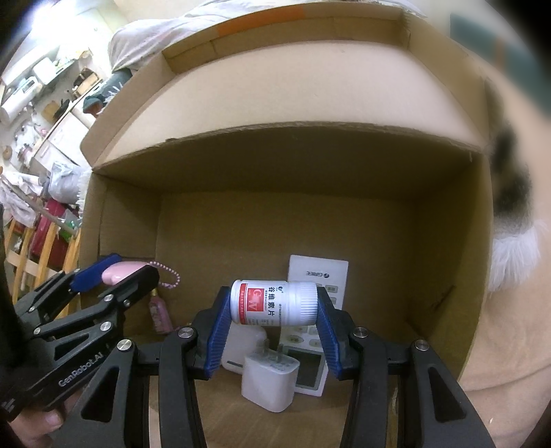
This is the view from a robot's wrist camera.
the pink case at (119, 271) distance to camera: 138 millimeters
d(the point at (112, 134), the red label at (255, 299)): 212 millimeters
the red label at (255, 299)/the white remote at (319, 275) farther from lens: The white remote
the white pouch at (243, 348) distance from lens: 164 millimeters
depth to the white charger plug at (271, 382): 128 millimeters
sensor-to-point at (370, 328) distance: 149 millimeters
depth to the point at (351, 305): 157 millimeters
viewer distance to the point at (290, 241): 177 millimeters
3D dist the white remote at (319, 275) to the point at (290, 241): 42 millimeters
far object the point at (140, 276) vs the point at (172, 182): The point at (172, 182)
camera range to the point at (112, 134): 148 millimeters
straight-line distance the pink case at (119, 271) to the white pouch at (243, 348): 123 millimeters
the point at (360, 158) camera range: 93 millimeters
